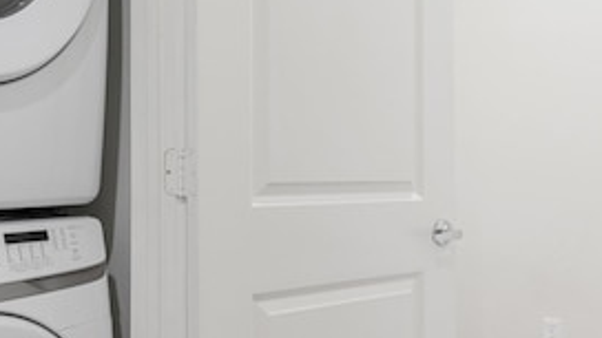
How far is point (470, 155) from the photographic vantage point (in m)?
3.30

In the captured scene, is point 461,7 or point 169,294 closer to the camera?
point 169,294

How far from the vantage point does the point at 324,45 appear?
4.98 ft

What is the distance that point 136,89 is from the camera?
1.34 m

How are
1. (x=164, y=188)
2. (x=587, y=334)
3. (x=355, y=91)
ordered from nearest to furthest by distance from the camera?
(x=164, y=188), (x=355, y=91), (x=587, y=334)

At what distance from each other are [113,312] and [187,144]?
1.29 ft

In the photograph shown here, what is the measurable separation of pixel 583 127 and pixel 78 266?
2375mm

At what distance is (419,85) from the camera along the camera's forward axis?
177cm

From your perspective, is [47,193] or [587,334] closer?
[47,193]

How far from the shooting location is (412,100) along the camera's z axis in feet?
5.75

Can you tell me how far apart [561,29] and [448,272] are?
5.29ft

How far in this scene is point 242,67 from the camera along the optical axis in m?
1.35

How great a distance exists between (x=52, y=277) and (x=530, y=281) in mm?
2433

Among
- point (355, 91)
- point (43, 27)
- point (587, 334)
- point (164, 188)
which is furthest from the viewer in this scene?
point (587, 334)

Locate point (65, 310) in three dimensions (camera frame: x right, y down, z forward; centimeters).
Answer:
(-39, 23, 115)

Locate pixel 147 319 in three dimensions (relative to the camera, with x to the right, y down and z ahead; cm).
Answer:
(-29, 28, 133)

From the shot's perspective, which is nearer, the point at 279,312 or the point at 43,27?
the point at 43,27

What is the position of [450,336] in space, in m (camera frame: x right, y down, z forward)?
(0.35, 0.41, 1.87)

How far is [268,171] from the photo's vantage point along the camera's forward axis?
4.59ft

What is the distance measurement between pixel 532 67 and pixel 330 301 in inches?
76.9

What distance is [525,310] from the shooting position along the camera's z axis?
10.4 ft

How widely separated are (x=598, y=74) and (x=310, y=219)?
1947mm

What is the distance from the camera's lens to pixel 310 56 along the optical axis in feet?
4.88
